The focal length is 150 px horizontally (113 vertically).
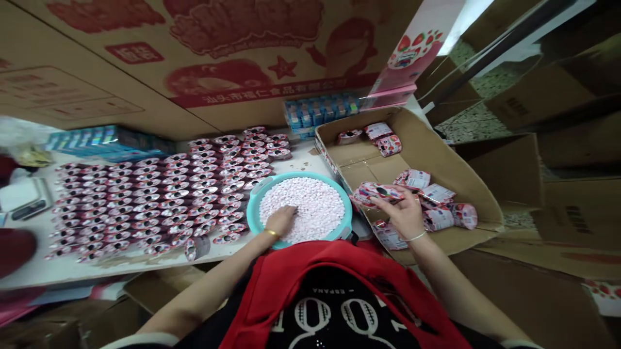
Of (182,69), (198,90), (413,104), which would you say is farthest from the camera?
(413,104)

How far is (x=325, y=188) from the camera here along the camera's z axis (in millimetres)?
473

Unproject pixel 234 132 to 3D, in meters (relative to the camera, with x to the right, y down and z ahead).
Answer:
(-0.304, -0.230, 0.623)

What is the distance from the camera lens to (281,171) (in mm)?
593

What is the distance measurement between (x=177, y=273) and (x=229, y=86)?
4.598 ft

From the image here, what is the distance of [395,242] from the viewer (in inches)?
17.00

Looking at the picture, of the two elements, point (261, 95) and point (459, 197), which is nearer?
point (261, 95)

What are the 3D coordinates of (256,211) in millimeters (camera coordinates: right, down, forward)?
(-163, 153, 474)

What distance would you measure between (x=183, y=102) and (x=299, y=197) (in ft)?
1.574

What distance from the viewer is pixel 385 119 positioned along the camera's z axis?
531mm

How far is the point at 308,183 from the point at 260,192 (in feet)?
0.507

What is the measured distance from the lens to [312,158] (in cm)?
60.1

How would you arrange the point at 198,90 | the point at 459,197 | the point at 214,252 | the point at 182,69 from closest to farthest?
the point at 182,69 → the point at 198,90 → the point at 459,197 → the point at 214,252

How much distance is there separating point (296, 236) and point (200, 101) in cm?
57.3

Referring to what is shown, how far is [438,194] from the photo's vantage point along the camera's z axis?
46.1cm

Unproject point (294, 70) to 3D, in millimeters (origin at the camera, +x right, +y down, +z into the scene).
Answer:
(-32, -311, 343)

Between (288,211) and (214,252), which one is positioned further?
(214,252)

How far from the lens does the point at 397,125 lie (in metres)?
0.532

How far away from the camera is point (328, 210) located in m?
0.464

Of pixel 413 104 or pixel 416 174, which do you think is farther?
pixel 413 104

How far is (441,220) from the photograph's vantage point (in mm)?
449

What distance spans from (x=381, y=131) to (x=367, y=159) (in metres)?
0.137

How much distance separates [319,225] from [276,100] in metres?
0.505
